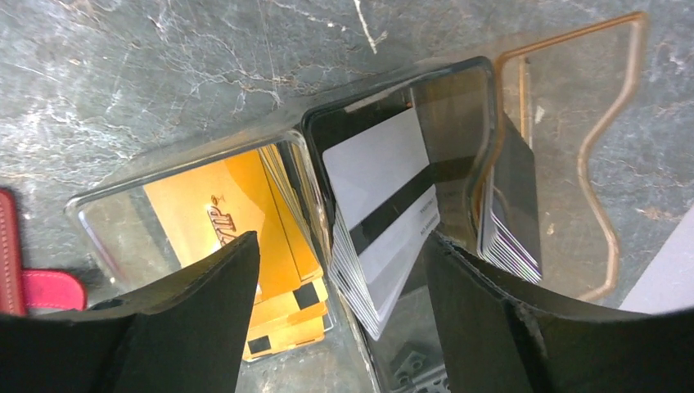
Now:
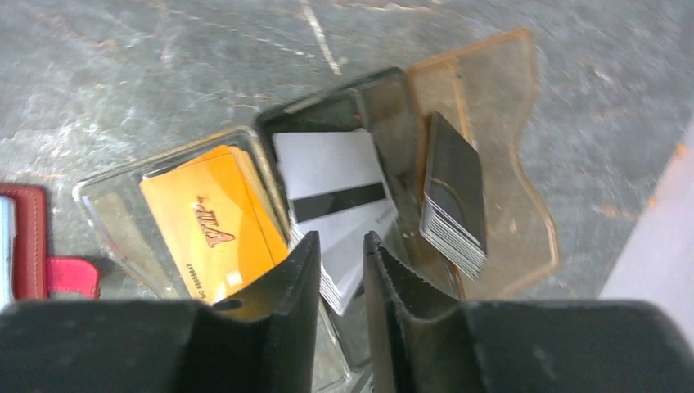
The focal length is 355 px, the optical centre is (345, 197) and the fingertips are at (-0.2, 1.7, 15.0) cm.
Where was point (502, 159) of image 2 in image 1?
[551, 156]
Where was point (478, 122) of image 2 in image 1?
[532, 114]
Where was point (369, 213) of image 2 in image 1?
[415, 225]
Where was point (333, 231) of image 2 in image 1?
[381, 255]
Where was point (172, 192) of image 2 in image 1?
[183, 193]
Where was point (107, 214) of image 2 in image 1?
[96, 222]
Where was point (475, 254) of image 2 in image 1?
[528, 278]
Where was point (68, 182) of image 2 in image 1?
[42, 183]
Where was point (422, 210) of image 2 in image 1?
[478, 226]
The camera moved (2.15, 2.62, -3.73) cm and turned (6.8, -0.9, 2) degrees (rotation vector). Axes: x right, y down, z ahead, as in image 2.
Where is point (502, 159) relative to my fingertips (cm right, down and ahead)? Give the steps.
In image 1: (551, 156)
Lens distortion: small
Corrected for the turn = (551, 156) rotated by (-6.8, 0.9, -2) degrees = (556, 191)
Disparity in x = 556 - 502 = 54 px
Pixels from centre = 556 - 345 = 211 px
Depth = (focal length * move right - pixels from centre * move ahead) / disparity = (355 * 2.15 - 211 * (-3.73)) / 54 = (763.25 - (-787.03)) / 54 = 1550.28 / 54 = 28.7 cm
Right of the camera = (x - centre x) * depth / focal length = (502 - 345) * 28.7 / 355 = 12.7 cm
Down from the camera = (y - centre y) * depth / focal length = (159 - 197) * 28.7 / 355 = -3.1 cm
From the fingertips = (right, down, depth) - fingertips = (12.7, -3.1, 28.7) - (-0.2, 1.7, 15.0) = (12.9, -4.8, 13.7) cm
Between the fingers? no
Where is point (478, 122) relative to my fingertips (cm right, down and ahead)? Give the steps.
In image 1: (532, 114)
Lens distortion: small
Corrected for the turn = (532, 114) rotated by (-6.8, 0.9, -2) degrees = (533, 150)
Disparity in x = 533 - 478 = 55 px
Pixels from centre = 533 - 345 = 188 px
Depth = (focal length * move right - pixels from centre * move ahead) / disparity = (355 * 2.15 - 188 * (-3.73)) / 55 = (763.25 - (-701.24)) / 55 = 1464.49 / 55 = 26.6 cm
Right of the camera = (x - centre x) * depth / focal length = (478 - 345) * 26.6 / 355 = 10.0 cm
Down from the camera = (y - centre y) * depth / focal length = (122 - 197) * 26.6 / 355 = -5.6 cm
From the fingertips = (right, down, depth) - fingertips = (10.0, -5.6, 26.6) - (-0.2, 1.7, 15.0) = (10.2, -7.3, 11.6) cm
Between the fingers? no
